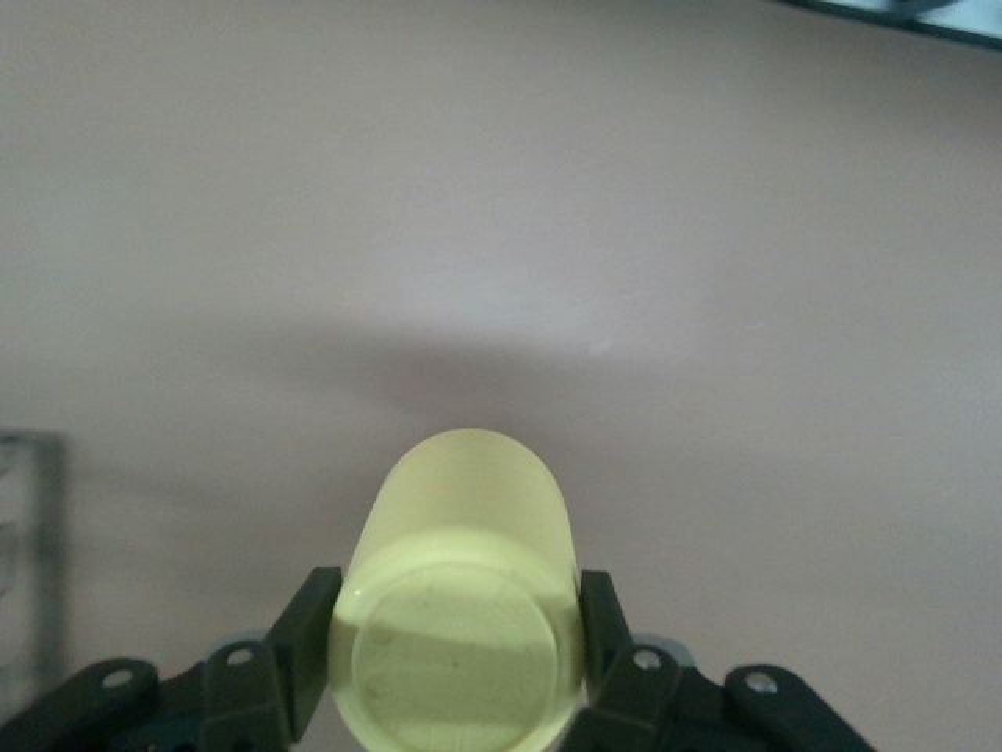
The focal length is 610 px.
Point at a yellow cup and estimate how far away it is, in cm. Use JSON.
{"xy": [457, 646], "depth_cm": 13.2}
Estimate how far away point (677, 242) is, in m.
0.356
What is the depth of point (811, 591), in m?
0.376
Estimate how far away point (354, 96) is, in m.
0.344
